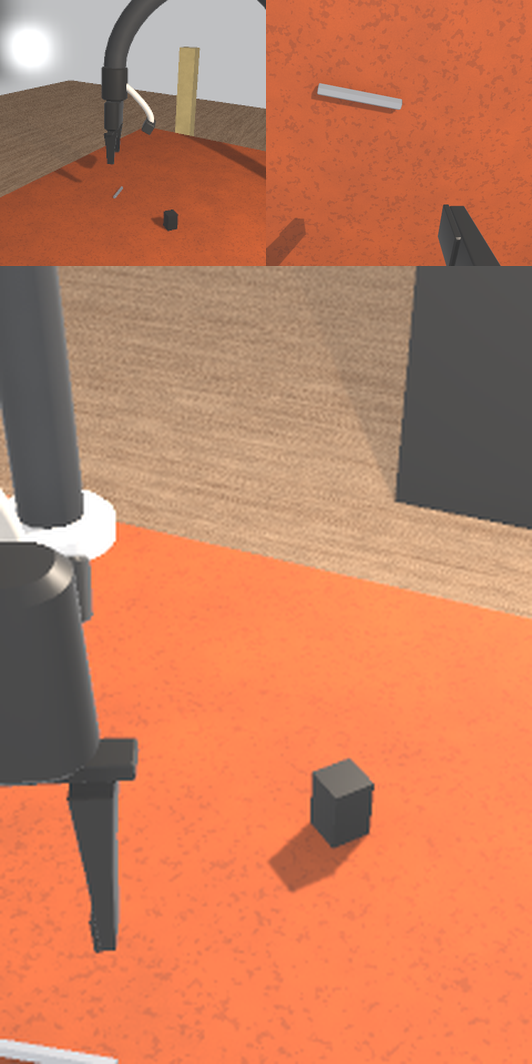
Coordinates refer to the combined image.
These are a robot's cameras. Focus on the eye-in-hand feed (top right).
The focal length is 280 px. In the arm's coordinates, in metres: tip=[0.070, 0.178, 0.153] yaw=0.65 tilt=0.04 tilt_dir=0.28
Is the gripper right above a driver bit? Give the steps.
Driver bit: pixel (359, 96)
Spot straight below the gripper: (342, 114)
Error right in the image ≈ 0.010 m
Error up in the image ≈ 0.014 m
Image right, in the arm's axes = (cos(yaw), sin(yaw)) = (cos(0.65), sin(0.65)) = (0.796, 0.605)
Image up, in the arm's axes = (-sin(yaw), cos(yaw)) = (-0.605, 0.796)
Move = error right * image right + error up * image up = 0.010 * (0.796, 0.605) + 0.014 * (-0.605, 0.796) = (-0.001, 0.017) m
New position = tip + move = (0.070, 0.178) + (-0.001, 0.017) = (0.069, 0.195) m
Length of the move = sqrt((-0.001)^2 + 0.017^2) = 0.017 m
Lined up (within 0.02 m)? 0.017 < 0.02, so yes
